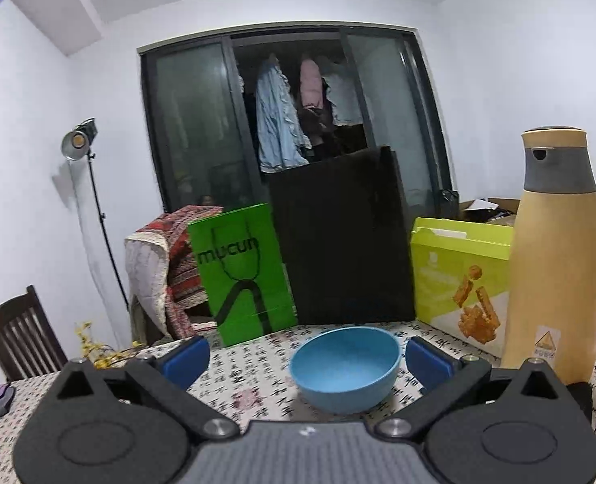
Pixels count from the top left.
### How far is point (389, 89) from where the picture was taken? Report lengths in centimeters.
229.6 cm

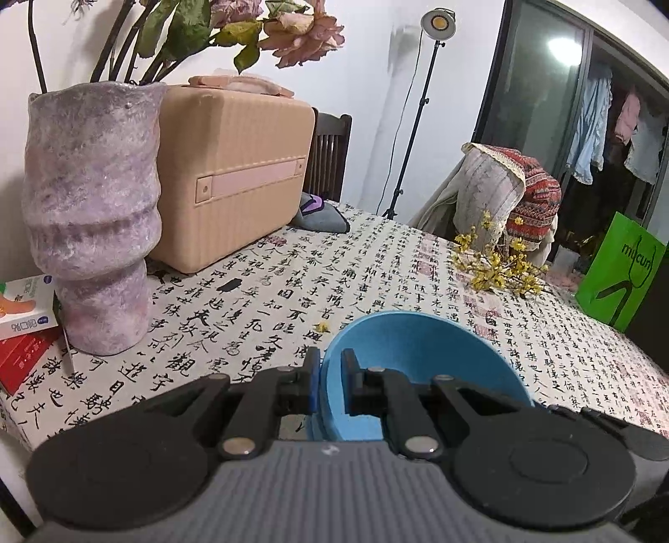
### How far is point (348, 265) from where the picture was taken? Report lengths in centimeters.
52.3 cm

